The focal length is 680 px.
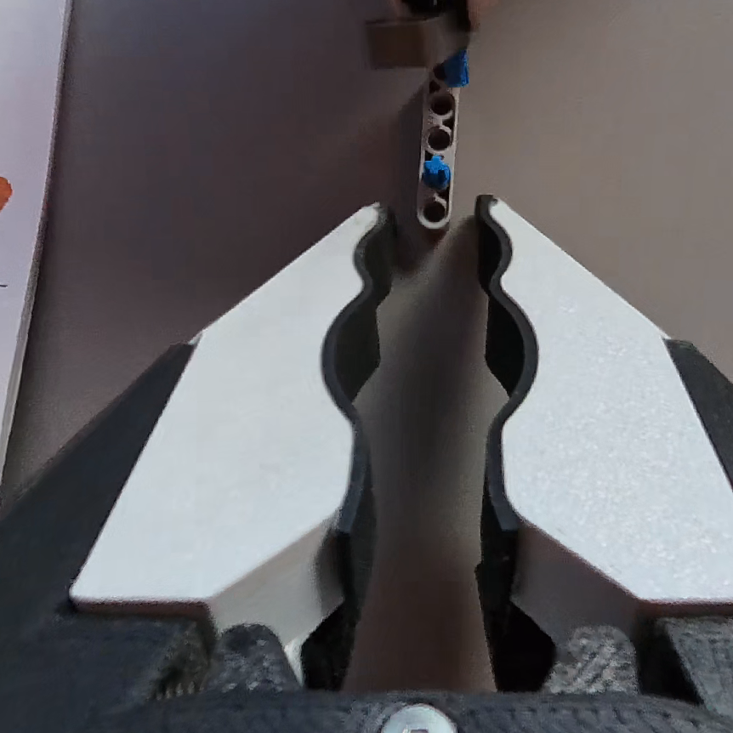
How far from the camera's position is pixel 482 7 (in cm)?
11.7

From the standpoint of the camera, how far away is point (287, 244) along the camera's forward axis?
0.512ft

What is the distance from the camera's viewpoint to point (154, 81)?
0.525ft

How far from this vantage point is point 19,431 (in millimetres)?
166

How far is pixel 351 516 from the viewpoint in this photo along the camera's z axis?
7.6 centimetres

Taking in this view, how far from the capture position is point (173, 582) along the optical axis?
0.072 metres

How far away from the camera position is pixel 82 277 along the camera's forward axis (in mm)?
164

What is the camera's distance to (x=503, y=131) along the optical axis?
0.484 ft
